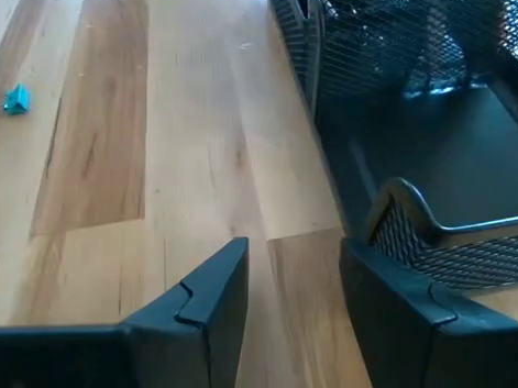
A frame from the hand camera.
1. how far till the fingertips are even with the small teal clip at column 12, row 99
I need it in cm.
8.0 cm
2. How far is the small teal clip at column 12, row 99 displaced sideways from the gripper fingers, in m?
Left 0.133 m
